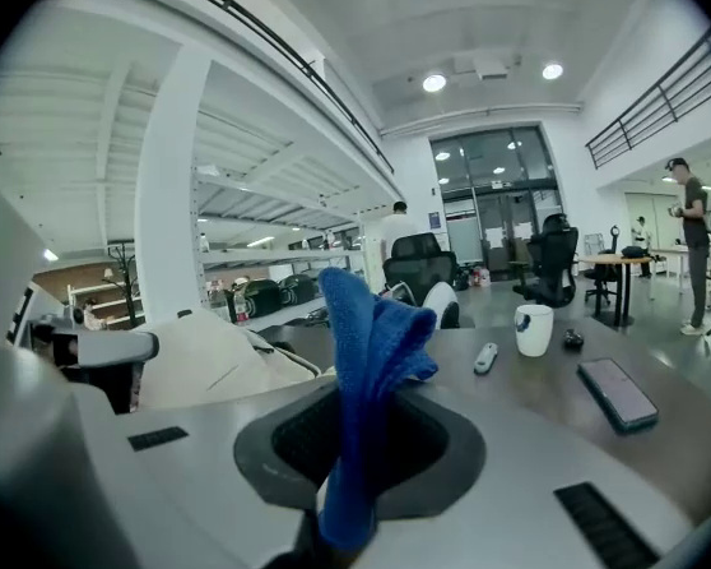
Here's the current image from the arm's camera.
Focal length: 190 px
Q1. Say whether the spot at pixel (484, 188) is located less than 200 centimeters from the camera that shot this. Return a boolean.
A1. false

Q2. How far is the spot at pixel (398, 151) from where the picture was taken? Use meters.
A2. Its depth is about 4.851 meters.

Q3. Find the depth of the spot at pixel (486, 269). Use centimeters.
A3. It's about 431.4 centimeters away.

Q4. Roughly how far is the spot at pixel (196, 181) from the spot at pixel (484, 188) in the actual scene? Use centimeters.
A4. approx 592.8 centimeters

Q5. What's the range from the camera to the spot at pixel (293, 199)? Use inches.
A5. 53.8 inches or so.

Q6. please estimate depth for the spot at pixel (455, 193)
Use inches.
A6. Approximately 182.1 inches.

